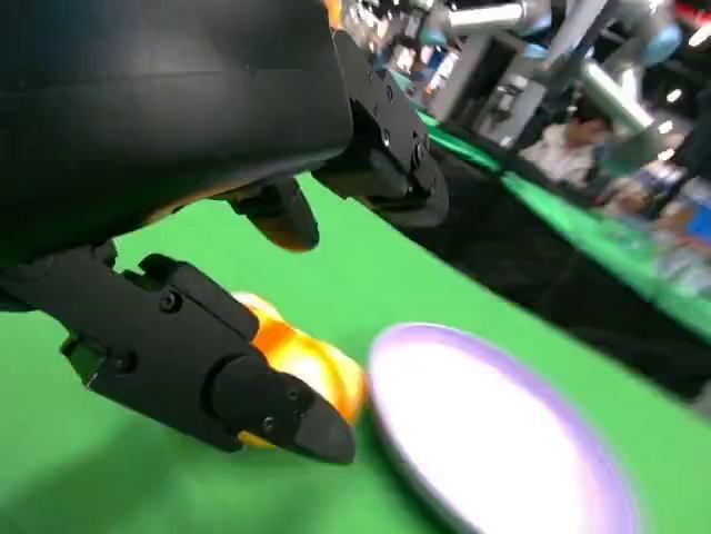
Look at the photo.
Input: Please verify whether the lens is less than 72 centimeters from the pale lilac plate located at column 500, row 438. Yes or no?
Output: yes
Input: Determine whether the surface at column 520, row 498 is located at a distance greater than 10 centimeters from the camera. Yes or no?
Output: yes
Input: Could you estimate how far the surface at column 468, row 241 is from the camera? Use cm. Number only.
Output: 102
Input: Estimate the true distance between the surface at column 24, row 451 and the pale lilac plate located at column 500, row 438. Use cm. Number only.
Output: 27
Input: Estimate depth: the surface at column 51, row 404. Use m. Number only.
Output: 0.18
